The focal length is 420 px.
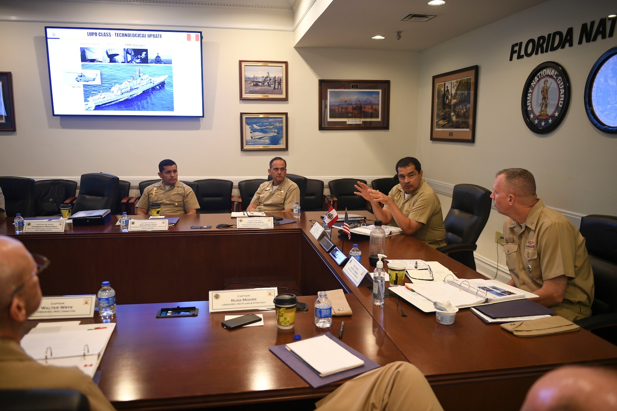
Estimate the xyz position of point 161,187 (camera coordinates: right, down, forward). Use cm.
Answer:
(-136, -17, 388)

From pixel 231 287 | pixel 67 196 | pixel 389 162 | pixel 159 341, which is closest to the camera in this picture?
pixel 159 341

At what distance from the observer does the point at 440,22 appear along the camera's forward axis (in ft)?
12.7

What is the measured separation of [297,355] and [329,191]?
4.09m

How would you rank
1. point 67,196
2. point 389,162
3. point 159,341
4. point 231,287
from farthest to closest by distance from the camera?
point 389,162
point 67,196
point 231,287
point 159,341

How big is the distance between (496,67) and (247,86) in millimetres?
2731

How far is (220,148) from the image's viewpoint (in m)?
5.10

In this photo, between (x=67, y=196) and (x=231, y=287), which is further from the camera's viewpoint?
(x=67, y=196)

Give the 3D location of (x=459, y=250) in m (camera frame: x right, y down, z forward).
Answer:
(1.00, 0.30, 2.78)

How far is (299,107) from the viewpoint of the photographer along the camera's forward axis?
5.21 meters

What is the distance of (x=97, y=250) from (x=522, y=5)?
3.67 m

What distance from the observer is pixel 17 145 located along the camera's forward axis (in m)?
4.76

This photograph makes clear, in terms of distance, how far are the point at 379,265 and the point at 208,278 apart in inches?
64.0

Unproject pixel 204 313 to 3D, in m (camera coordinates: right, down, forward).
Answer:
(-0.39, 0.41, 1.60)

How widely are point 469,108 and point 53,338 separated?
13.4 feet

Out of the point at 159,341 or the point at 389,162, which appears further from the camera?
the point at 389,162

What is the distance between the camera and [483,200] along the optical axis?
2.84 m

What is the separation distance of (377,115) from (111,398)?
4.83 m

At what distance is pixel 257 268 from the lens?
10.1 ft

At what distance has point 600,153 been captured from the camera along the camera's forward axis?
2.84 meters

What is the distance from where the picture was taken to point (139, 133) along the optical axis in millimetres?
4938

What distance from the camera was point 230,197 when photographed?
465 centimetres

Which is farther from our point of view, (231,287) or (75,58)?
(75,58)
